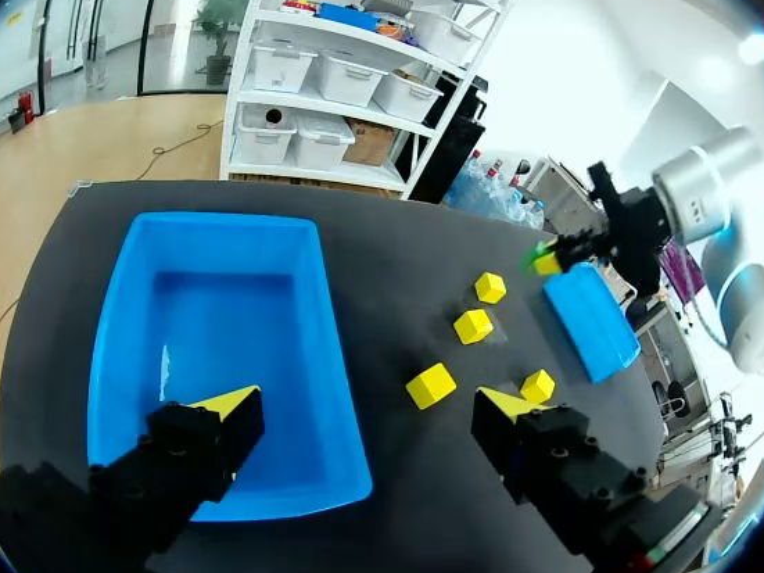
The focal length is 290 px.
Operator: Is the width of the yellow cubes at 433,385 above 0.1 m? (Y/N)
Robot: N
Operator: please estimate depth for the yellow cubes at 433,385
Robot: About 24.8 cm from the camera.
